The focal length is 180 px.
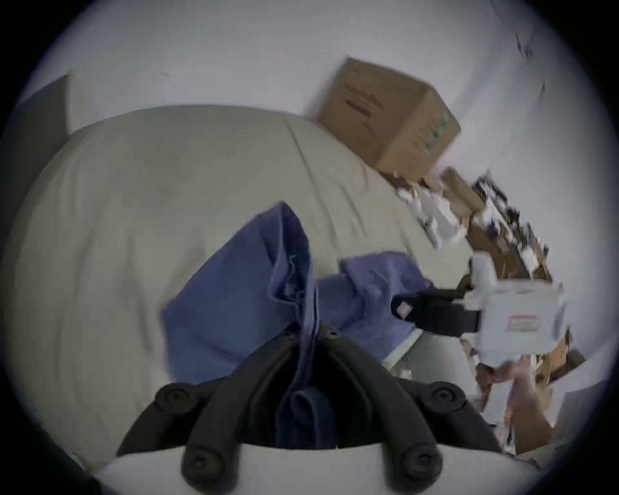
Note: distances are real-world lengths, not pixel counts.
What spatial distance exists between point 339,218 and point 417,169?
0.846 metres

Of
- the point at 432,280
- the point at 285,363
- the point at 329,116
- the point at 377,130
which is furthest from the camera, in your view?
the point at 329,116

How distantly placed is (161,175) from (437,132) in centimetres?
112.5

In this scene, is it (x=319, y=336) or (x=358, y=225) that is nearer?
(x=319, y=336)

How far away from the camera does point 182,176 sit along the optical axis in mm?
308

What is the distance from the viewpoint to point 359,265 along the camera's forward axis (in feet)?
1.074

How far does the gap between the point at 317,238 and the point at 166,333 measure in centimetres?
28.8

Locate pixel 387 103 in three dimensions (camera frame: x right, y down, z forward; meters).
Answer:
(0.350, -0.655, 0.609)

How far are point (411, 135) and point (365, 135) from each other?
0.742ft

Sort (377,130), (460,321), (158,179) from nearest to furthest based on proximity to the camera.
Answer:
(460,321) → (158,179) → (377,130)

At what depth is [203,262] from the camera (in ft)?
0.765

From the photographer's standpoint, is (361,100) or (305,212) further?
(361,100)

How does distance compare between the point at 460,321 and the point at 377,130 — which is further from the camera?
the point at 377,130

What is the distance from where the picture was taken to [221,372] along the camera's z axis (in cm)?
15.5

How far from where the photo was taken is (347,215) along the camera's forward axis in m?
0.433

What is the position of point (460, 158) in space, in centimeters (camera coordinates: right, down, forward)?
(187.5, -111.7, 159.0)

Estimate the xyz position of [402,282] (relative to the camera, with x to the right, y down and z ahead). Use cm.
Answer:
(18.5, 6.7, 33.2)

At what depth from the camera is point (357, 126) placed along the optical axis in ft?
2.542

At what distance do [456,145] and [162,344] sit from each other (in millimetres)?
2564

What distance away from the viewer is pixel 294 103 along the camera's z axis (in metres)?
0.864

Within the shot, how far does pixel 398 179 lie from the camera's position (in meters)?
0.842

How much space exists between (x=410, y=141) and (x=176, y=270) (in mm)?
963

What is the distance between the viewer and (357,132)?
78.7cm
